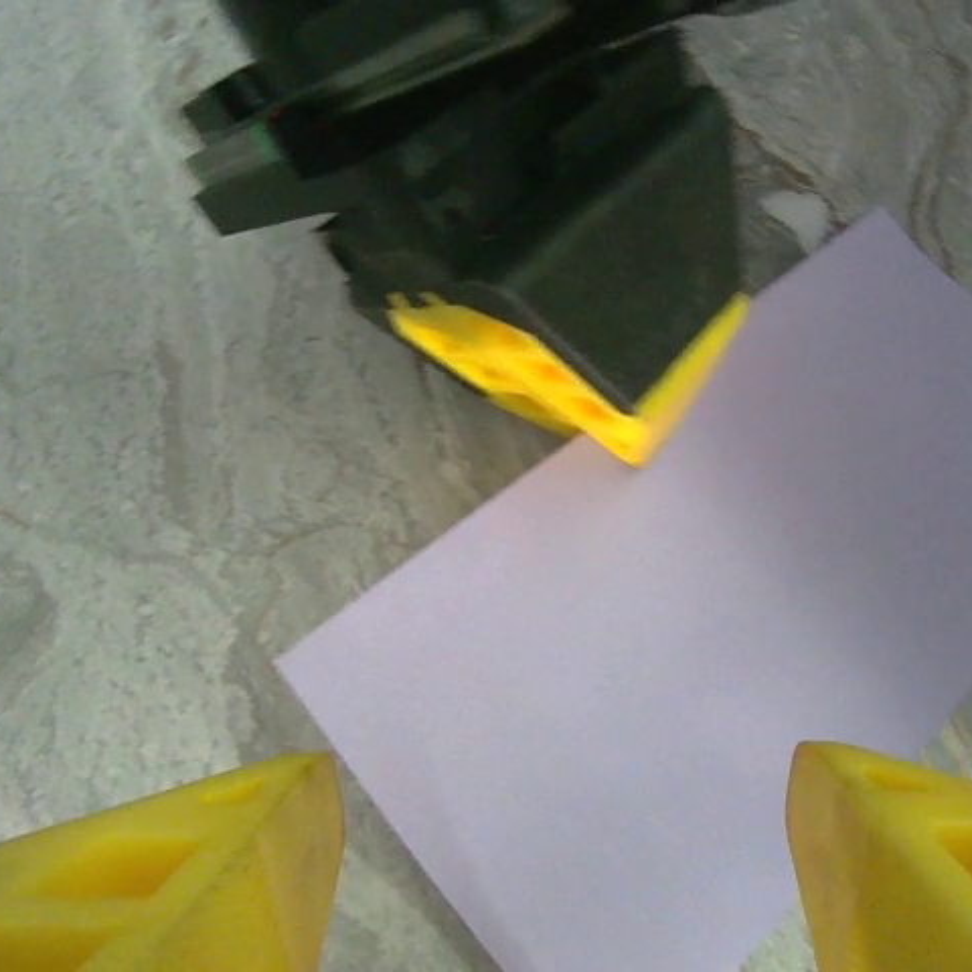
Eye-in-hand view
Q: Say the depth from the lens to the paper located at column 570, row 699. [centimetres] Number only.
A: 16.1
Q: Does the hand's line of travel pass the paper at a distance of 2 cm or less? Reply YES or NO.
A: NO
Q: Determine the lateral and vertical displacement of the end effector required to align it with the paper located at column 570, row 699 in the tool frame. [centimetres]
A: right: 0.2, then down: 3.6
